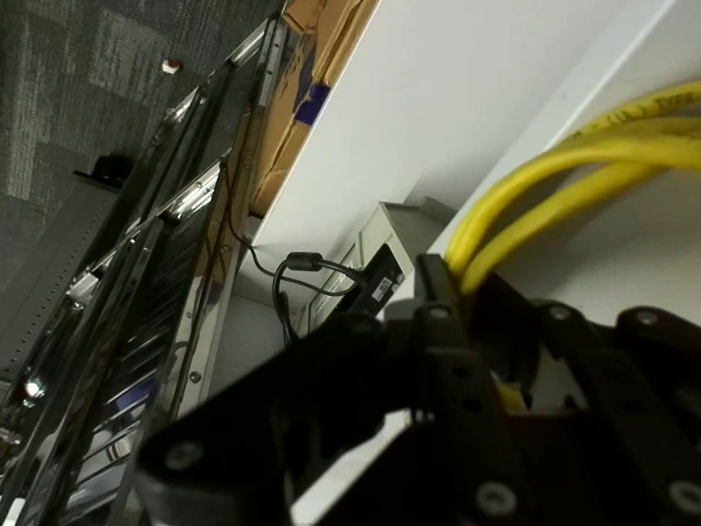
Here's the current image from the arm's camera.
The photo places the spot at 18,315 at a depth of 1219 mm.
The photo places the spot at 637,296 at a depth of 174 mm.
The photo places the spot at 95,167 at a depth of 1622 mm.
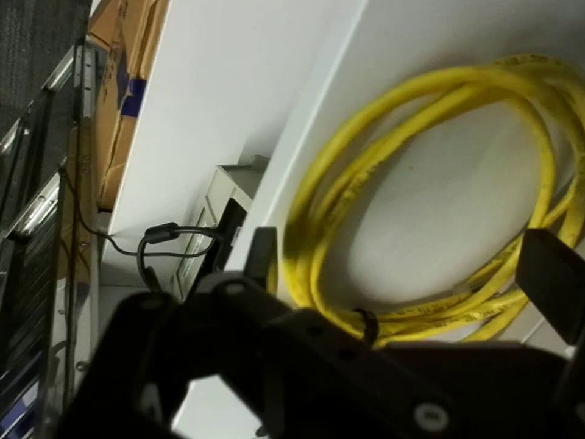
The photo places the spot at 19,224 at a depth of 707 mm.
The photo places the spot at 1,262 at a depth of 679 mm.
The photo places the spot at 570,282 at a depth of 126 mm.
